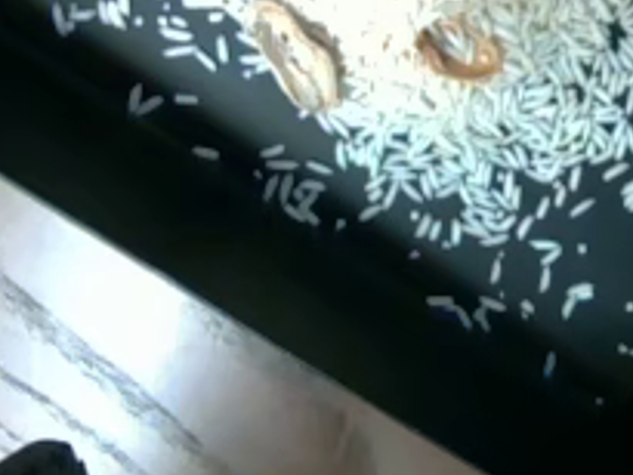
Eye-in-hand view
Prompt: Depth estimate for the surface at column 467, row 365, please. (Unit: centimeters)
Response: 23.6 centimeters

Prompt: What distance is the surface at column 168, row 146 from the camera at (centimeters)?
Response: 23.2 centimeters

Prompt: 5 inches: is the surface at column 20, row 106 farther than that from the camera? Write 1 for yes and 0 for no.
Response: 1

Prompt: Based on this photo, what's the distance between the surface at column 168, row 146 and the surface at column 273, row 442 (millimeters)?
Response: 79 millimeters

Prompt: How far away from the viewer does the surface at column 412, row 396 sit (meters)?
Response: 0.212 meters

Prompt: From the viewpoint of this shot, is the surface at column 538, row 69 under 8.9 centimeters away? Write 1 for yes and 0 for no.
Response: 0

